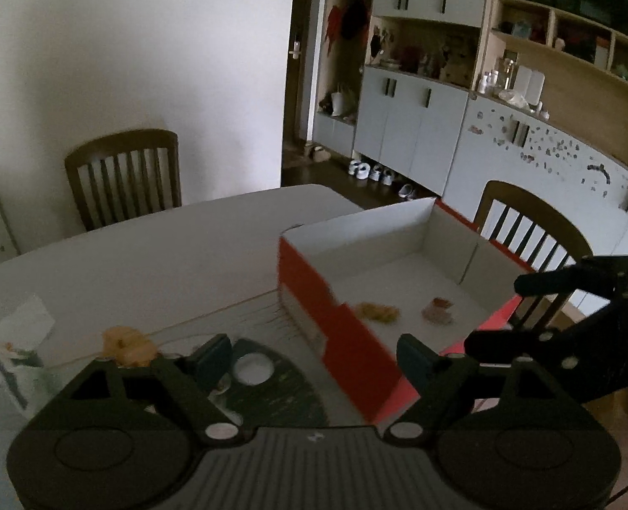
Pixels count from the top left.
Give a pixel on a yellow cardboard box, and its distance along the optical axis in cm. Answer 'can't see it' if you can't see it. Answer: can't see it
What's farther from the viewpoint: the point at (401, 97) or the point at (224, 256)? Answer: point at (401, 97)
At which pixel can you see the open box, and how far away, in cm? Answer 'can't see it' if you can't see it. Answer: (313, 295), 31.8 cm
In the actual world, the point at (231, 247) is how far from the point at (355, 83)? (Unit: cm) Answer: 271.7
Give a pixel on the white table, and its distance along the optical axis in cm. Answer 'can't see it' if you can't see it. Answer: (158, 256), 46.3 cm
